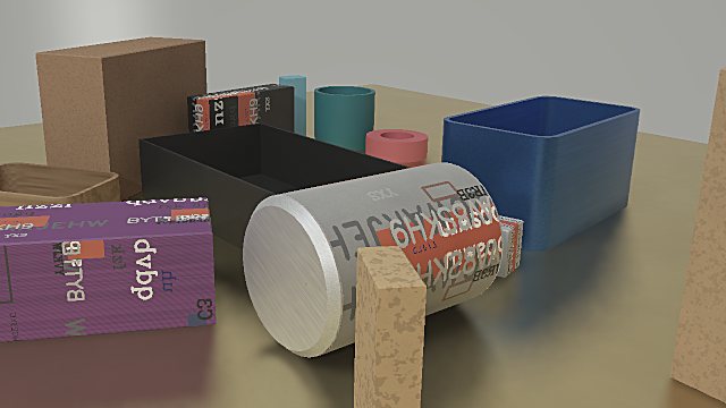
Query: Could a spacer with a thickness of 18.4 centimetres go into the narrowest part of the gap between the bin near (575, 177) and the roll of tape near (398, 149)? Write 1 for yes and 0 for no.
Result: 0
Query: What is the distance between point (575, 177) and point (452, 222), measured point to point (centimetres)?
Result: 17.2
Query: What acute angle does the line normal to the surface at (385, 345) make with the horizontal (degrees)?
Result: 0
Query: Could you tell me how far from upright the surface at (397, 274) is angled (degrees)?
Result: 90
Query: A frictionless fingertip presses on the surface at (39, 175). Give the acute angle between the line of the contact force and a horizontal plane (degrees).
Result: 0
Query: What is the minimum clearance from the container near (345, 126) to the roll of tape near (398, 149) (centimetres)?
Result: 0.6
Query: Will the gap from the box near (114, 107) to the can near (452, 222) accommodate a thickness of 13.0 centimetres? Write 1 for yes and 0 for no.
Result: 1
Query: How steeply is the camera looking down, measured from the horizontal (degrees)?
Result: 17
